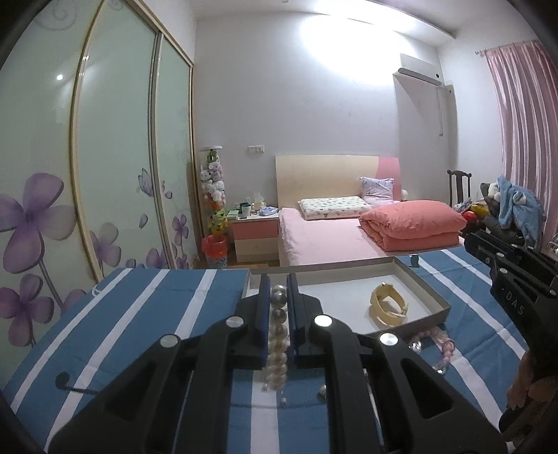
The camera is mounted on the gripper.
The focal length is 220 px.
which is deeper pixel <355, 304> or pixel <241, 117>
pixel <241, 117>

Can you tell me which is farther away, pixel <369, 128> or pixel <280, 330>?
pixel <369, 128>

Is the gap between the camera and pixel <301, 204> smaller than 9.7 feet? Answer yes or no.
Yes

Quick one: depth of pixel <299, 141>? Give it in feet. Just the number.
7.1

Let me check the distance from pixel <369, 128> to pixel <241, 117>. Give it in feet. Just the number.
4.8

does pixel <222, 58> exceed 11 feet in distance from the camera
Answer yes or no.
No

